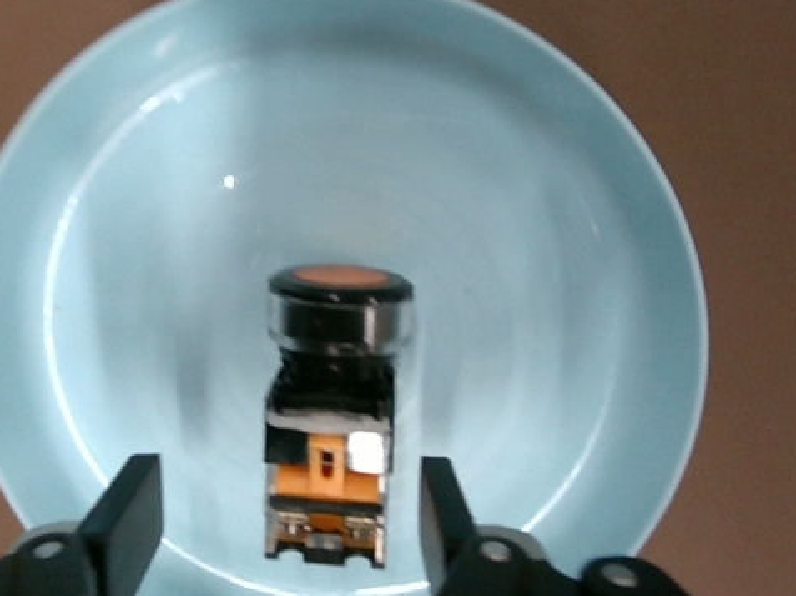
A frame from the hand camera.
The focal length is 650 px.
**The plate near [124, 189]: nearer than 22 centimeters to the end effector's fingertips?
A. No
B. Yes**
B

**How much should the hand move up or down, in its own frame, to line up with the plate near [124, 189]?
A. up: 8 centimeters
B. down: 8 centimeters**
A

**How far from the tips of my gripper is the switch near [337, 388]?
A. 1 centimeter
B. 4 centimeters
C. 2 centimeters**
B

